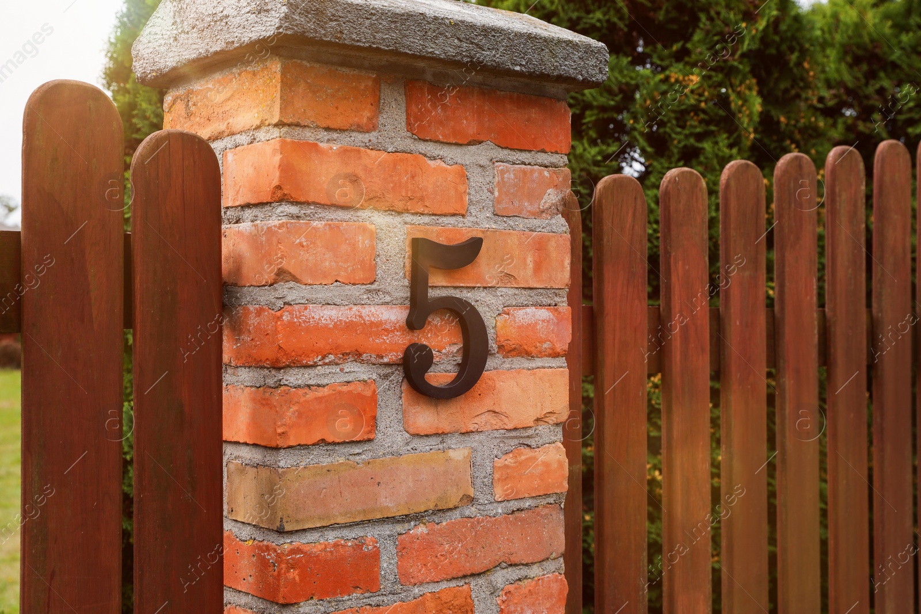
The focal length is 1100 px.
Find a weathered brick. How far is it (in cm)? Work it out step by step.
Pixel: (348, 489)
Edges: (227, 501), (472, 479)
Size in the image = √((472 − 227)² + (501 − 479)²) = 246 px
Real size ≈ 24.0 cm
Distance from the camera = focal length × real size / size in the image = 1100 × 24.0 / 246 = 107.3 cm
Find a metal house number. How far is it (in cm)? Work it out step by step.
Pixel: (455, 305)
Edges: (440, 244), (448, 397)
Size in the image = √((448 − 440)² + (397 − 244)²) = 153 px
Real size ≈ 15.5 cm
Distance from the camera = focal length × real size / size in the image = 1100 × 15.5 / 153 = 111.4 cm
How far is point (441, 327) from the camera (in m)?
1.131
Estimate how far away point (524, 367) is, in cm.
119.7
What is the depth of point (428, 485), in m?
1.120
